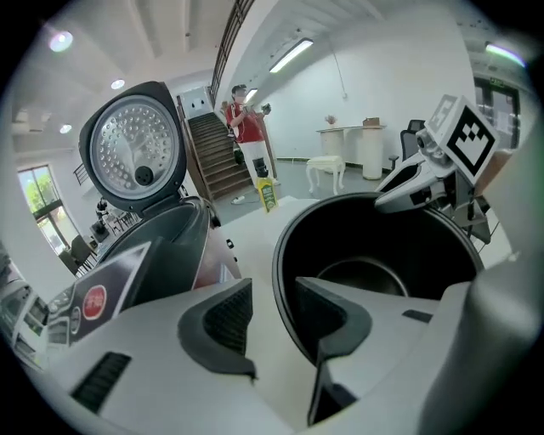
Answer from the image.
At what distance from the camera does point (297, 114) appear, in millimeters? 2565 mm
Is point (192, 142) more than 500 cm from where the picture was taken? no
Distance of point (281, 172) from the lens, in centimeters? 284.3 cm
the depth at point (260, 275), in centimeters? 27.0 cm
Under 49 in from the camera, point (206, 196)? no
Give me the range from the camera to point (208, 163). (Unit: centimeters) 271.6 cm
